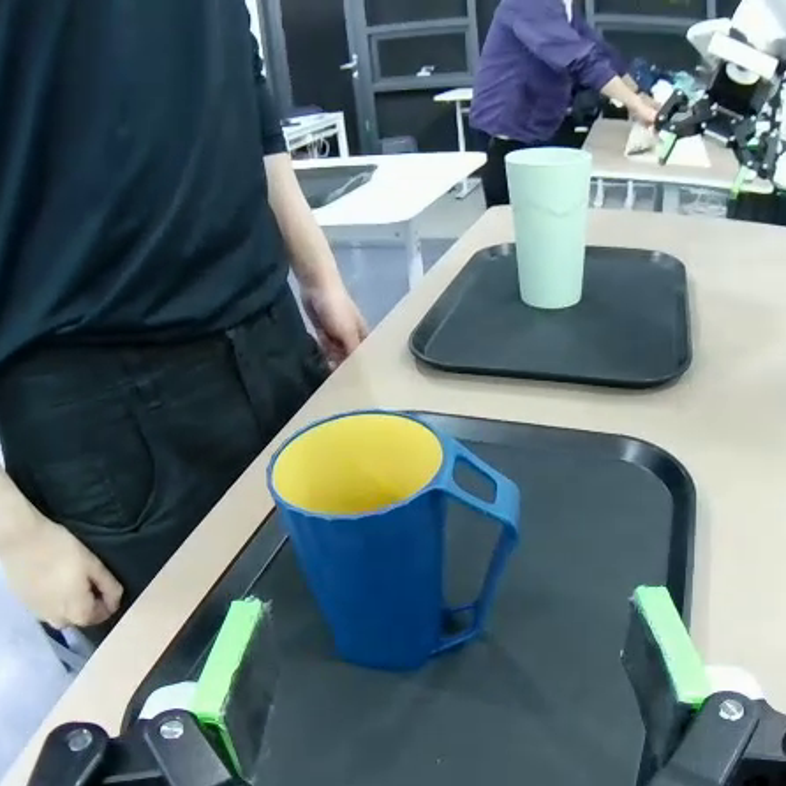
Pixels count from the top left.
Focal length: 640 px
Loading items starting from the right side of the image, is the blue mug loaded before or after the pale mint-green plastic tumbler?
After
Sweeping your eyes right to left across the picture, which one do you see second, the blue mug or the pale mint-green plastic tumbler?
The blue mug
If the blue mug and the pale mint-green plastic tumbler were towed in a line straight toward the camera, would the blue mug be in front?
Yes
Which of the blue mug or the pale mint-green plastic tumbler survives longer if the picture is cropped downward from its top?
The blue mug
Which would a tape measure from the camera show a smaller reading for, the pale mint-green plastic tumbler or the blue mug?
The blue mug
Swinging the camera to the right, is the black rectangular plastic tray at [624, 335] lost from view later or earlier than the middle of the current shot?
Later
